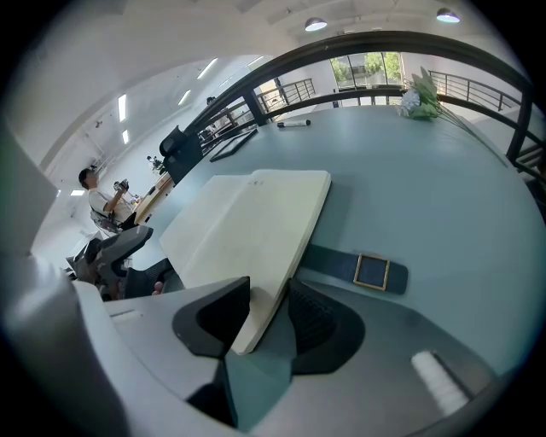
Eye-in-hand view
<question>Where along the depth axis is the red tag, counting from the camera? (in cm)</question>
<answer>Not in frame</answer>
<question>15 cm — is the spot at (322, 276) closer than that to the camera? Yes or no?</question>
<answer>Yes</answer>
